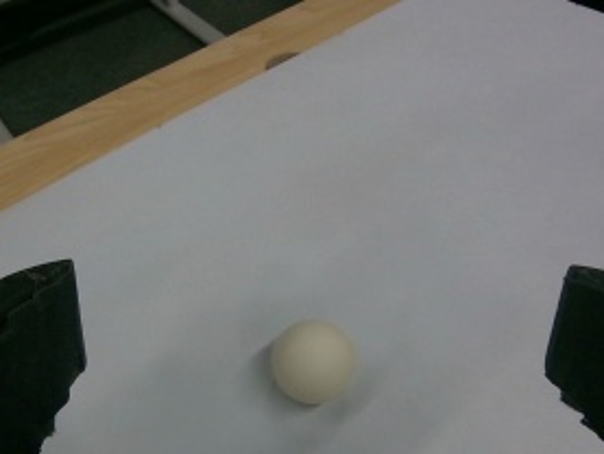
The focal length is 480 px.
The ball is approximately 42 millimeters in width.
